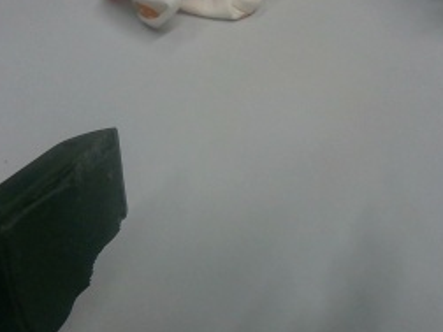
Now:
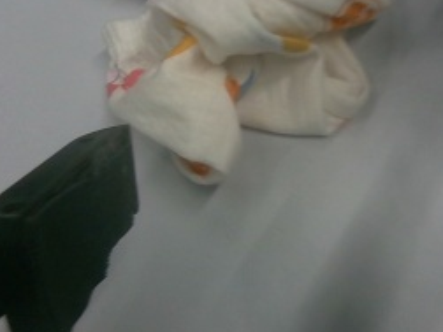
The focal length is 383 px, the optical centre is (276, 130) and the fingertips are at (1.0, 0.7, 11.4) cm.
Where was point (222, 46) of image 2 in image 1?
out of view
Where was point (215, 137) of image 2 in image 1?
out of view
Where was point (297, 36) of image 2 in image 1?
out of view
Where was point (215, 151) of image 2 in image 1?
out of view
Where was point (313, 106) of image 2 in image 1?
[226, 2]
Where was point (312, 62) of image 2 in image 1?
out of view
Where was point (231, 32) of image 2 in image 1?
out of view
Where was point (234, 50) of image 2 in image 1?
out of view
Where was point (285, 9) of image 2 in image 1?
out of view
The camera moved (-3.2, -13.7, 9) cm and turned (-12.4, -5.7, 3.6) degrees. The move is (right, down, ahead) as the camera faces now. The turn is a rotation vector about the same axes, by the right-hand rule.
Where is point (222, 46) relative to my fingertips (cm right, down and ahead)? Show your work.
Same point in image 1: out of view, so can't triangulate
Depth by eye: about 14.1 cm
Right of the camera = (x - centre x) * depth / focal length = (222 - 276) * 14.1 / 383 = -2.0 cm
Down from the camera = (y - centre y) * depth / focal length = (46 - 130) * 14.1 / 383 = -3.1 cm
Offset = (right, down, depth) - fingertips = (-2.0, -3.1, 14.1) - (1.0, 0.7, 11.4) = (-3.0, -3.8, 2.7) cm
Is that point where the fingertips would close? no
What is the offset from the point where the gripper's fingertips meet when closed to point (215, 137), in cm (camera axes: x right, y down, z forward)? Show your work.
Same point in image 1: out of view, so can't triangulate
Depth by eye: about 13.5 cm
Right of the camera = (x - centre x) * depth / focal length = (215 - 276) * 13.5 / 383 = -2.2 cm
Down from the camera = (y - centre y) * depth / focal length = (137 - 130) * 13.5 / 383 = 0.2 cm
Offset = (right, down, depth) - fingertips = (-2.2, 0.2, 13.5) - (1.0, 0.7, 11.4) = (-3.2, -0.5, 2.1) cm
Is that point where the fingertips would close? no
